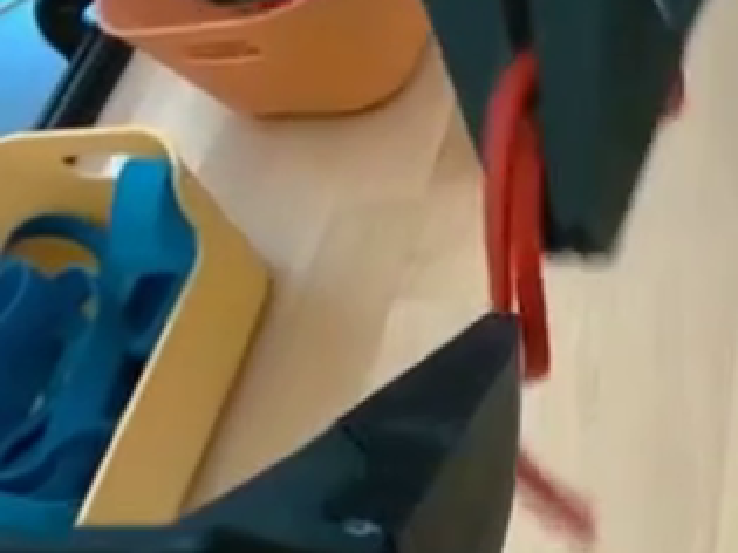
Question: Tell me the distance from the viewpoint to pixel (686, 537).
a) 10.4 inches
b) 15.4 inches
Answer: a)

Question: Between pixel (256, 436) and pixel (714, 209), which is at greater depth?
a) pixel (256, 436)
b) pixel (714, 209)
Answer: a)

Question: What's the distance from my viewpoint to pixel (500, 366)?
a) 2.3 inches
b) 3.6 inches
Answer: b)

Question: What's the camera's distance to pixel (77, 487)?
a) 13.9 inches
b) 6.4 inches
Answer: a)

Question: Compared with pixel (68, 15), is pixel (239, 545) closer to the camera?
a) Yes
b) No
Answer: a)

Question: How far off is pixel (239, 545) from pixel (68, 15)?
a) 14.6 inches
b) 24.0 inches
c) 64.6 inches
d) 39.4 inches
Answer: b)

